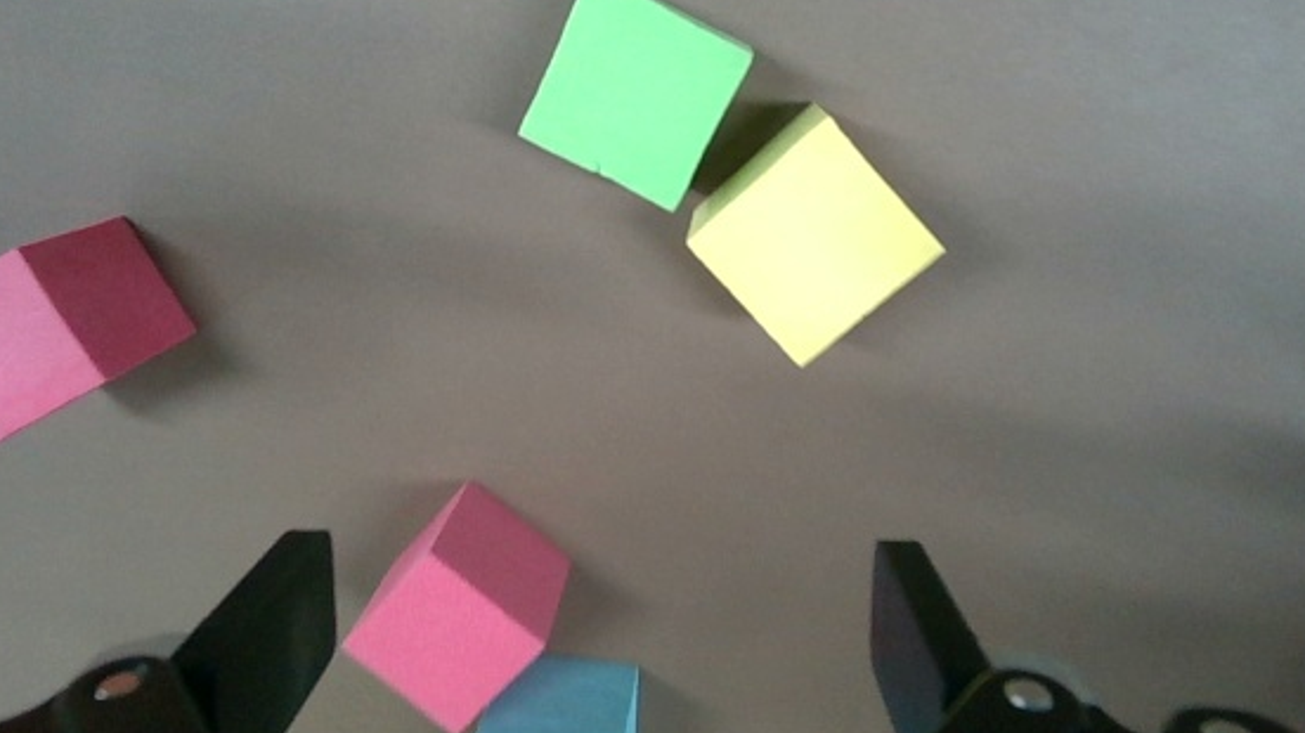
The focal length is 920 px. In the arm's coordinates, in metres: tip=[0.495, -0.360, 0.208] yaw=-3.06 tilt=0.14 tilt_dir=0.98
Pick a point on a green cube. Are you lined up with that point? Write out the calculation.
Green cube: pixel (641, 81)
Going straight down, the gripper lands at: (685, 285)
Gap right in the image ≈ -0.009 m
Gap up in the image ≈ 0.085 m
Image right, in the arm's axes = (cos(yaw), sin(yaw)) = (cos(-3.06), sin(-3.06)) = (-0.997, -0.082)
Image up, in the arm's axes = (-sin(yaw), cos(yaw)) = (0.082, -0.997)
Move = gap right * image right + gap up * image up = -0.009 * (-0.997, -0.082) + 0.085 * (0.082, -0.997) = (0.016, -0.084) m
New position = tip + move = (0.495, -0.360) + (0.016, -0.084) = (0.511, -0.444) m
Length of the move = sqrt(0.016^2 + (-0.084)^2) = 0.086 m
Lined up (within 0.02 m)? 0.086 >= 0.02, so no
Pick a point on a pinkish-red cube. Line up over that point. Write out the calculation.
Pinkish-red cube: pixel (69, 310)
Going straight down, the gripper lands at: (685, 285)
Gap right in the image ≈ -0.230 m
Gap up in the image ≈ 0.003 m
Image right, in the arm's axes = (cos(yaw), sin(yaw)) = (cos(-3.06), sin(-3.06)) = (-0.997, -0.082)
Image up, in the arm's axes = (-sin(yaw), cos(yaw)) = (0.082, -0.997)
Move = gap right * image right + gap up * image up = -0.230 * (-0.997, -0.082) + 0.003 * (0.082, -0.997) = (0.230, 0.016) m
New position = tip + move = (0.495, -0.360) + (0.230, 0.016) = (0.725, -0.344) m
Length of the move = sqrt(0.230^2 + 0.016^2) = 0.231 m
Lined up already (within 0.02 m)? 0.231 >= 0.02, so no
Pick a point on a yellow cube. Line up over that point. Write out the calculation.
Yellow cube: pixel (804, 235)
Going straight down, the gripper lands at: (685, 285)
Gap right in the image ≈ 0.044 m
Gap up in the image ≈ 0.034 m
Image right, in the arm's axes = (cos(yaw), sin(yaw)) = (cos(-3.06), sin(-3.06)) = (-0.997, -0.082)
Image up, in the arm's axes = (-sin(yaw), cos(yaw)) = (0.082, -0.997)
Move = gap right * image right + gap up * image up = 0.044 * (-0.997, -0.082) + 0.034 * (0.082, -0.997) = (-0.041, -0.038) m
New position = tip + move = (0.495, -0.360) + (-0.041, -0.038) = (0.454, -0.398) m
Length of the move = sqrt((-0.041)^2 + (-0.038)^2) = 0.056 m
Lined up already (within 0.02 m)? 0.056 >= 0.02, so no
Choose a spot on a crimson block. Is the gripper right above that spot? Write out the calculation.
Crimson block: pixel (462, 608)
Going straight down, the gripper lands at: (685, 285)
Gap right in the image ≈ -0.085 m
Gap up in the image ≈ -0.115 m
Image right, in the arm's axes = (cos(yaw), sin(yaw)) = (cos(-3.06), sin(-3.06)) = (-0.997, -0.082)
Image up, in the arm's axes = (-sin(yaw), cos(yaw)) = (0.082, -0.997)
Move = gap right * image right + gap up * image up = -0.085 * (-0.997, -0.082) + (-0.115) * (0.082, -0.997) = (0.075, 0.122) m
New position = tip + move = (0.495, -0.360) + (0.075, 0.122) = (0.570, -0.238) m
Length of the move = sqrt(0.075^2 + 0.122^2) = 0.143 m
Lined up (within 0.02 m)? 0.143 >= 0.02, so no
